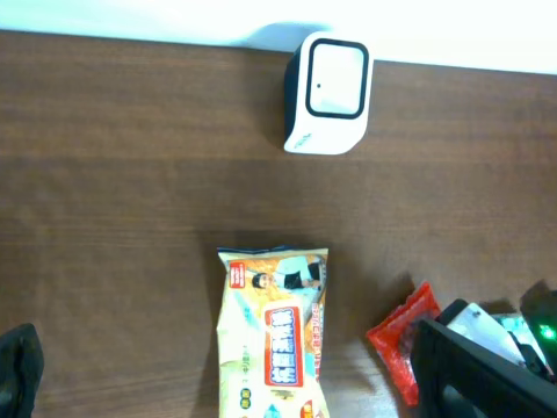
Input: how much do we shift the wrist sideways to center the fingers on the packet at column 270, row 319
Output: For the packet at column 270, row 319: 4.4 cm to the right.
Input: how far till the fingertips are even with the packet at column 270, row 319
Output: 24.9 cm or so.
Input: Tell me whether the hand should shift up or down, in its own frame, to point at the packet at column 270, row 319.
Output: To aim directly at the packet at column 270, row 319, the end effector must shift, in its own frame, down.
